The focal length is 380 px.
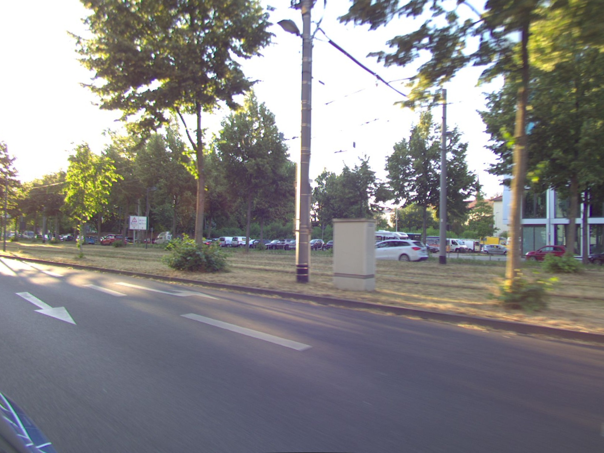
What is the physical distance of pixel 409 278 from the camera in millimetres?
12823

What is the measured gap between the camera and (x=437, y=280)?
40.3 ft

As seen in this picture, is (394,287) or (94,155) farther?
(94,155)

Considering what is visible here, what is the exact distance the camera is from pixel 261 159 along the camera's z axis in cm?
2574

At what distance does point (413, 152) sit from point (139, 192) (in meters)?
28.8

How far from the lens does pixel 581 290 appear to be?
9997 mm

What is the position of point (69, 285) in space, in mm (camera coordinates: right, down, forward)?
(-6926, 1717, 11430)

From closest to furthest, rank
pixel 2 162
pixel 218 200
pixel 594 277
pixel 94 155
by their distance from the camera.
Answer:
pixel 594 277
pixel 94 155
pixel 2 162
pixel 218 200

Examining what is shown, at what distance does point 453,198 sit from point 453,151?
3.74m

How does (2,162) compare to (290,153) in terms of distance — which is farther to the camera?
(2,162)

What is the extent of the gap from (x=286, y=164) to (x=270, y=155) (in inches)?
125

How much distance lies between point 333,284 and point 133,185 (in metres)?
34.6

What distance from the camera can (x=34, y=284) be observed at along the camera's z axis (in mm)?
11597

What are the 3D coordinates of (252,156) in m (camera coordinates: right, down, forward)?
(-3.34, -4.64, 25.84)

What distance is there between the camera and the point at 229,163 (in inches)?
1066

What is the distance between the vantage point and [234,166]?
2878 centimetres

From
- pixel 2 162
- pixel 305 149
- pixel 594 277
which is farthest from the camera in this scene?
pixel 2 162

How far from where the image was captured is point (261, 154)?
2537cm

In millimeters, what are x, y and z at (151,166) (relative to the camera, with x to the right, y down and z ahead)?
(-12338, -4824, 31341)

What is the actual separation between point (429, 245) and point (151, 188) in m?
25.3

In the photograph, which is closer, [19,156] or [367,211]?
[367,211]

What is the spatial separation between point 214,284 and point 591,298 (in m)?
9.24

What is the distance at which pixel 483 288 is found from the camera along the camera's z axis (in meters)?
10.5
